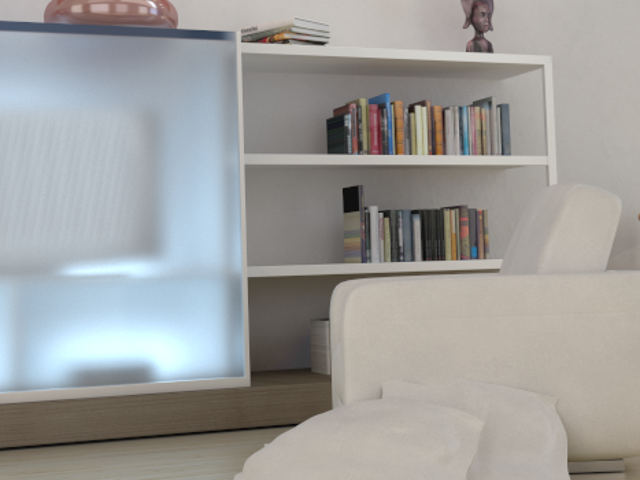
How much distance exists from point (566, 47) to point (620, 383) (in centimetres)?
308

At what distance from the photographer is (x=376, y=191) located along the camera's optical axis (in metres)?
5.72

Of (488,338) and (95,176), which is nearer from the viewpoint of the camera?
(488,338)

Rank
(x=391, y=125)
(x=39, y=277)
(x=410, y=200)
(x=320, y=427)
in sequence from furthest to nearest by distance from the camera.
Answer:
(x=410, y=200), (x=391, y=125), (x=39, y=277), (x=320, y=427)

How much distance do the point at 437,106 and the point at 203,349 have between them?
1585 mm

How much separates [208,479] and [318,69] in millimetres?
2392

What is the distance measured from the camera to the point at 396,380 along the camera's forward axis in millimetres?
3399

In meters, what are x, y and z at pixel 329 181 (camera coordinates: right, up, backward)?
(0.04, 0.27, -5.64)

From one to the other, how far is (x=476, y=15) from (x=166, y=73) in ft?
5.53

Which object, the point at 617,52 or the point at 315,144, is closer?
the point at 315,144

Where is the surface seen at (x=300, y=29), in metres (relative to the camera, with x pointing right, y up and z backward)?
(-0.08, 0.90, -5.18)

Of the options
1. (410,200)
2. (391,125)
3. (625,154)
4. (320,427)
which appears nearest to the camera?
(320,427)

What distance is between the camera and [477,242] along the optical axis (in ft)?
18.0

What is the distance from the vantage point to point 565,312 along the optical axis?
342 centimetres

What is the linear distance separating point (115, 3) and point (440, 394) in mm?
2175

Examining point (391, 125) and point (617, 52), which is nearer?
point (391, 125)

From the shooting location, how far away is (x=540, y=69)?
20.0 feet

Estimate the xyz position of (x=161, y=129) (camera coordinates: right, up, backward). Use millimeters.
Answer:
(-609, 423, -4648)

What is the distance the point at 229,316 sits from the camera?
473 centimetres

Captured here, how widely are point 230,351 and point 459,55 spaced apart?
1720mm

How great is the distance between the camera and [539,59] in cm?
555

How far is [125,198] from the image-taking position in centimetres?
459

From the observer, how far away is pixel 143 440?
4519 mm
